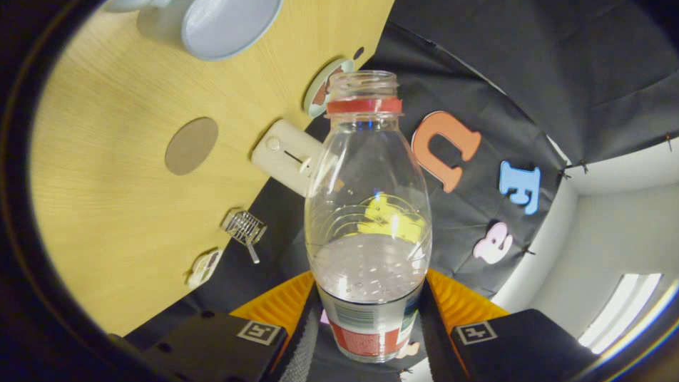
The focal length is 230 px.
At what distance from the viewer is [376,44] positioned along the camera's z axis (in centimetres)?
68.2

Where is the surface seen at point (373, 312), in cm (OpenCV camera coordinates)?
(1.4, 6.6, 9.6)

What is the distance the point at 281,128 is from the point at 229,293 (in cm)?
83.1

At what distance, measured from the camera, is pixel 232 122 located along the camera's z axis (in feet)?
1.098

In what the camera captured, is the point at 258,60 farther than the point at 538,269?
No

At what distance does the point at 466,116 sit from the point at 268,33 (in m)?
0.958

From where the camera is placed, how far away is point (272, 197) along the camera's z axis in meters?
0.809

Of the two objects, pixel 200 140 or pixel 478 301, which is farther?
pixel 200 140

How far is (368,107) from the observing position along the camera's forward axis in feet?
0.277

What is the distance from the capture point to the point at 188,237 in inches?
16.04

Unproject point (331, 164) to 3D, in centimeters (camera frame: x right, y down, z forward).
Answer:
(-0.3, -1.2, 9.3)

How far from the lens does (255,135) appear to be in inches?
17.39

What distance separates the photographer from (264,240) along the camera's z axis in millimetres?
826

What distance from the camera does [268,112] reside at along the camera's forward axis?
1.388ft

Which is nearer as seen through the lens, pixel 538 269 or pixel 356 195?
pixel 356 195

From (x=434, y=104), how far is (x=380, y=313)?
3.247 ft

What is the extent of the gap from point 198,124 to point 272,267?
28.71 inches

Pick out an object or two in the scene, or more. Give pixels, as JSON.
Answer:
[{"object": "uncapped clear bottle", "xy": [366, 214]}, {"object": "wooden table", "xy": [114, 214]}, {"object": "pale cup", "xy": [220, 13]}]
